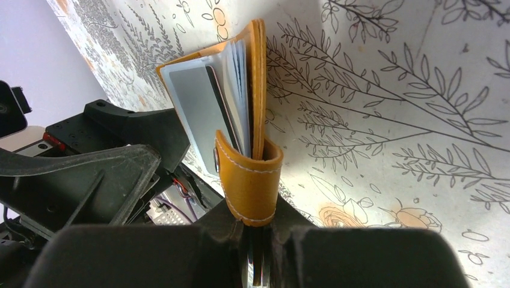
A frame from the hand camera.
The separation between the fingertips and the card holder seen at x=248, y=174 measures 7 cm.
